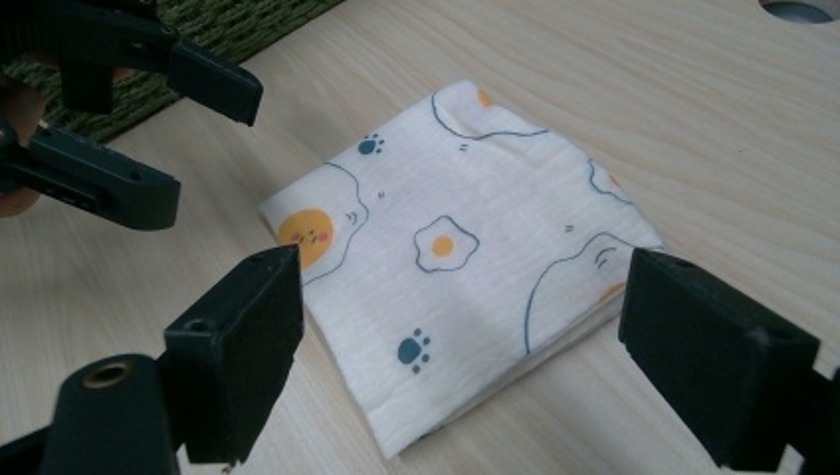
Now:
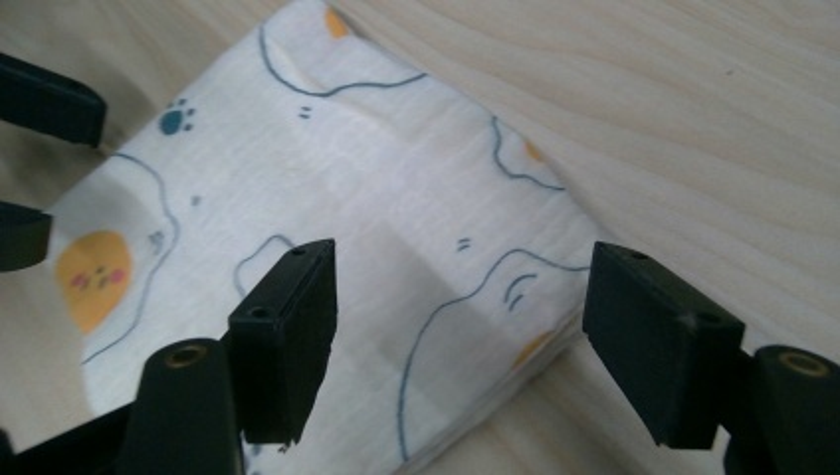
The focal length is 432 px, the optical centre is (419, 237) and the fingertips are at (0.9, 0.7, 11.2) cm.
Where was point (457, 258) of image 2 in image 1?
[565, 236]
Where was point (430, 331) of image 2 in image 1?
[547, 276]
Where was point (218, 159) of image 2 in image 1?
[400, 171]
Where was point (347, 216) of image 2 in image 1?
[492, 208]
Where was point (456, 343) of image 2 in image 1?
[564, 284]
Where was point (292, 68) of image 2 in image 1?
[454, 121]
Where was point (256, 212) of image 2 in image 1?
[430, 202]
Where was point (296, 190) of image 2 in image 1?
[457, 191]
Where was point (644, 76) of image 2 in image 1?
[683, 148]
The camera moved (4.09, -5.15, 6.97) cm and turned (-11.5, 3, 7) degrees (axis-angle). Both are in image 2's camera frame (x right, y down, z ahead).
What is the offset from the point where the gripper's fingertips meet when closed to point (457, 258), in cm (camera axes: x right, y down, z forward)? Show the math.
Match in image 1: (565, 236)
Lens distortion: small
Without the rotation = (565, 236) rotated by (11.5, -3, -7) degrees = (537, 132)
Disparity in y = 132 - 258 = -126 px
Pixels from centre = 132 - 237 = -105 px
Depth = (focal length · move down - pixels from centre · move ahead) / disparity = (432 · (-5.15) - (-105) · 6.97) / (-126) = (-2224.8 - (-731.85)) / (-126) = -1492.95 / (-126) = 11.8 cm
Right of the camera = (x - centre x) · depth / focal length = (457 - 419) · 11.8 / 432 = 1.0 cm
Down from the camera = (y - centre y) · depth / focal length = (258 - 237) · 11.8 / 432 = 0.6 cm
Offset = (right, down, depth) - fingertips = (1.0, 0.6, 11.8) - (0.9, 0.7, 11.2) = (0.1, -0.1, 0.6) cm
Would the fingertips close on that exact spot? maybe
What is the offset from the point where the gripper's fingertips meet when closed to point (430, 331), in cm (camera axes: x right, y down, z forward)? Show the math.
Match in image 1: (547, 276)
Lens distortion: small
Without the rotation = (547, 276) rotated by (11.5, -3, -7) degrees = (522, 175)
Disparity in y = 175 - 331 = -156 px
Pixels from centre = 175 - 237 = -62 px
Depth = (focal length · move down - pixels from centre · move ahead) / disparity = (432 · (-5.15) - (-62) · 6.97) / (-156) = (-2224.8 - (-432.14)) / (-156) = -1792.66 / (-156) = 11.5 cm
Right of the camera = (x - centre x) · depth / focal length = (430 - 419) · 11.5 / 432 = 0.3 cm
Down from the camera = (y - centre y) · depth / focal length = (331 - 237) · 11.5 / 432 = 2.5 cm
Offset = (right, down, depth) - fingertips = (0.3, 2.5, 11.5) - (0.9, 0.7, 11.2) = (-0.6, 1.8, 0.3) cm
Would the fingertips close on that exact spot? no
